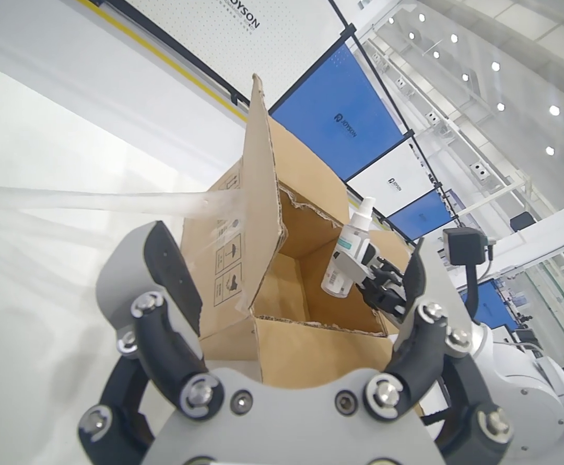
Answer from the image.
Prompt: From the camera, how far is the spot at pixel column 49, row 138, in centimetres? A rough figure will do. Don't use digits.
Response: Thirty-four centimetres

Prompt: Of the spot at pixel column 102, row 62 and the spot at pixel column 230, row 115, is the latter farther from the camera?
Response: Yes

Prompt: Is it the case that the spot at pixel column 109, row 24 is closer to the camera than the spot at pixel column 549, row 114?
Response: Yes

